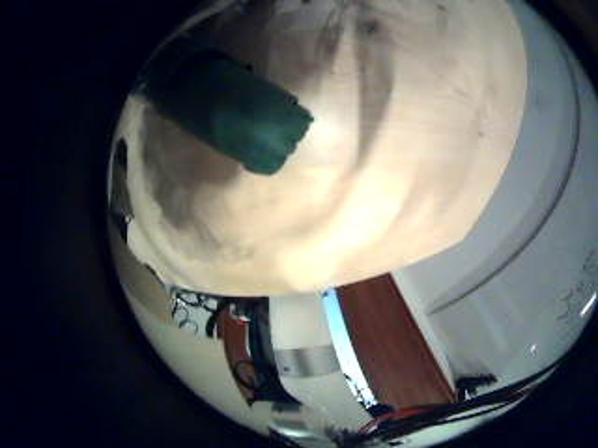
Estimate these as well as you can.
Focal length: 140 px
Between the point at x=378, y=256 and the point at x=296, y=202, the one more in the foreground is the point at x=296, y=202.
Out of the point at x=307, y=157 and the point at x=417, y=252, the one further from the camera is the point at x=417, y=252.
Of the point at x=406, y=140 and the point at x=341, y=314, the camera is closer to the point at x=406, y=140.
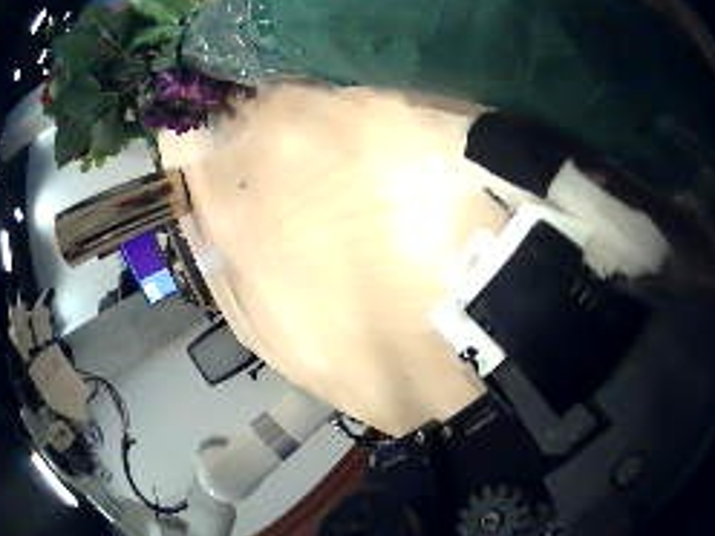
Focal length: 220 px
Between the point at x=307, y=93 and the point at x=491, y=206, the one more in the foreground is the point at x=491, y=206.
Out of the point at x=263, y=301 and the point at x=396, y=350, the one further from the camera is the point at x=263, y=301.
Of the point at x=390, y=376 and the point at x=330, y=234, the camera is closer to the point at x=330, y=234.
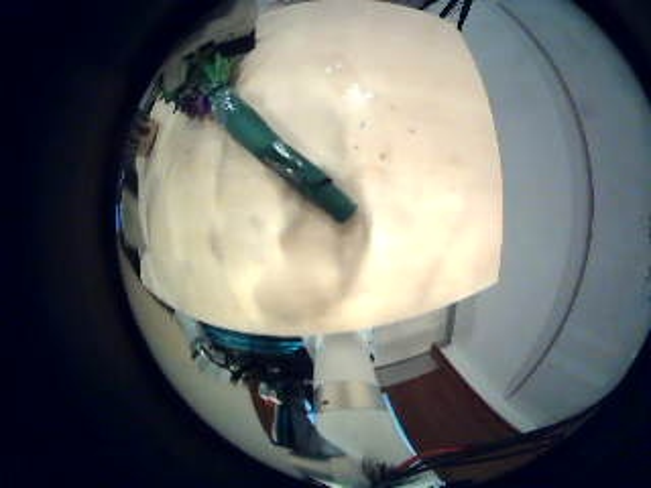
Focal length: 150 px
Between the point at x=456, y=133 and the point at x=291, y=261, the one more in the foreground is the point at x=291, y=261.
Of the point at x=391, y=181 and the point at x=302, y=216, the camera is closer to the point at x=302, y=216.
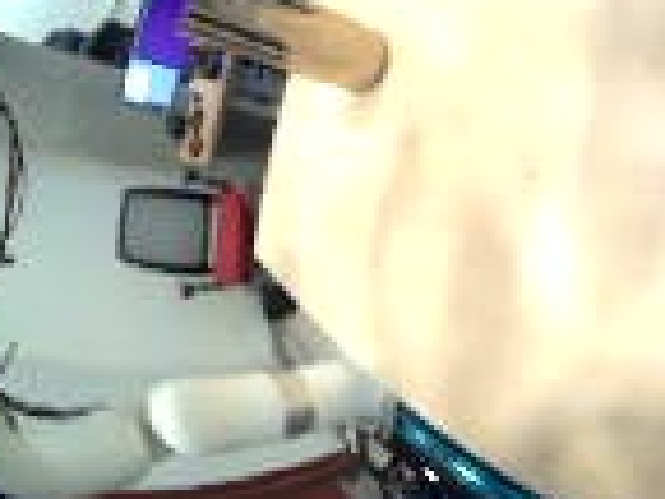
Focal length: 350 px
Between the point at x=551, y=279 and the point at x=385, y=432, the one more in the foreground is the point at x=551, y=279.
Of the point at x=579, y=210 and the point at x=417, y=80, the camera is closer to the point at x=579, y=210.
